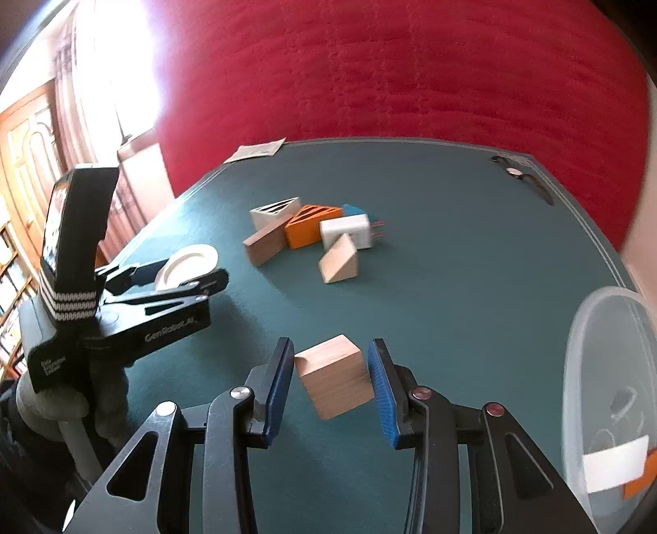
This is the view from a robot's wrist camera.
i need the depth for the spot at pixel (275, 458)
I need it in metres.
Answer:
0.121
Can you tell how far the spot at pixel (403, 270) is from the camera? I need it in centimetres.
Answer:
21.6
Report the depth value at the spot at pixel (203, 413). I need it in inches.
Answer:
2.7
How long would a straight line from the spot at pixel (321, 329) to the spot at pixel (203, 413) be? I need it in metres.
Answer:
0.122
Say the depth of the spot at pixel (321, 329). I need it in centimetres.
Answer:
18.5
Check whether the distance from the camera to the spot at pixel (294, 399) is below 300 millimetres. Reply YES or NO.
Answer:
YES
